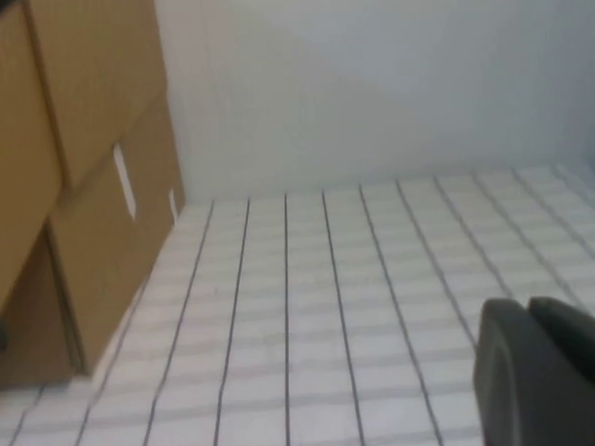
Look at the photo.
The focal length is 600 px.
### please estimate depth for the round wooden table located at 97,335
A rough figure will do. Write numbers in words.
round wooden table not found

